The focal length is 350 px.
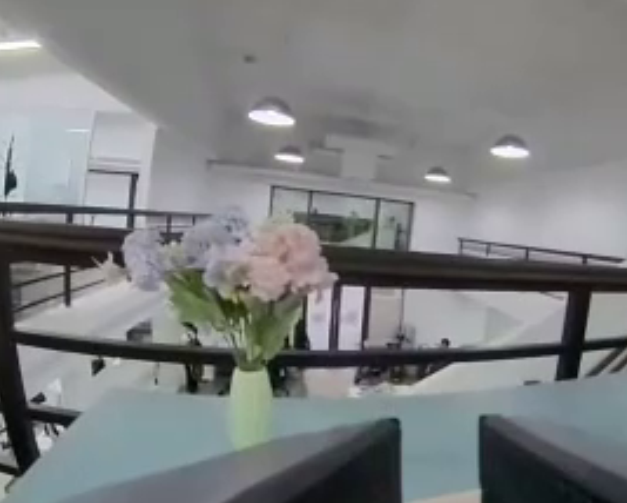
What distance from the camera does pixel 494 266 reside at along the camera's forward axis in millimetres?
689

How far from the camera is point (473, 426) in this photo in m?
0.484

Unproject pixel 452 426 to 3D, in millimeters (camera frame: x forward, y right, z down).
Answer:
(492, 200, 281)

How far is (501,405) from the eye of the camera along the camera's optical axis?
53.7cm

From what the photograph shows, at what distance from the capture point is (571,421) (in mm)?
450

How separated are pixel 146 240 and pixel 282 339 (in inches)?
7.28

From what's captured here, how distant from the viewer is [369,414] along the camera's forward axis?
1.792 ft

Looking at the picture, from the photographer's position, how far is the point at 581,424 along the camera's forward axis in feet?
1.429

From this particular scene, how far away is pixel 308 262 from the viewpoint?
0.386 meters

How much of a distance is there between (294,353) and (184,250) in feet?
1.389

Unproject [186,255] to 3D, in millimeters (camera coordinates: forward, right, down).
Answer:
(361, -123, 3)

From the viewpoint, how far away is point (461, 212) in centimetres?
612.1

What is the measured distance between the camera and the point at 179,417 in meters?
0.538

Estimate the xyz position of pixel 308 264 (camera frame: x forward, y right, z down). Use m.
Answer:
(0.385, -0.005, 0.014)
